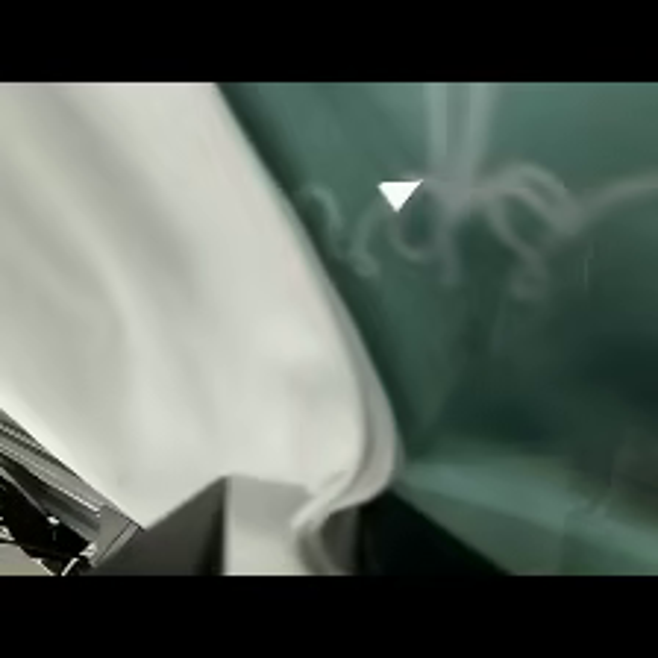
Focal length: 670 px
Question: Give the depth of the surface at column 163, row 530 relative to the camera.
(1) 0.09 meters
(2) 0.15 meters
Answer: (2) 0.15 meters

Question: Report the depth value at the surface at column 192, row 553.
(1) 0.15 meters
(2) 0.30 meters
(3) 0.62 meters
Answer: (1) 0.15 meters

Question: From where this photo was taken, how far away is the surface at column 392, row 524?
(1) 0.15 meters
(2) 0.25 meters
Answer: (1) 0.15 meters

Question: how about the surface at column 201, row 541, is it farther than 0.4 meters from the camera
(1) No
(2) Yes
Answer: (1) No

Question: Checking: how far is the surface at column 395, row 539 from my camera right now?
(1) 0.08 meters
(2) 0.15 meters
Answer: (2) 0.15 meters

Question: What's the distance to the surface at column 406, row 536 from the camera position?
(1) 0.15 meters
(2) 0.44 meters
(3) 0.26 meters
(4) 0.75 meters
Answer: (1) 0.15 meters

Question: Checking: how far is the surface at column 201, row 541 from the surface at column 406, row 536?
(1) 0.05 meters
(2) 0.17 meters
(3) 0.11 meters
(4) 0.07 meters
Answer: (1) 0.05 meters

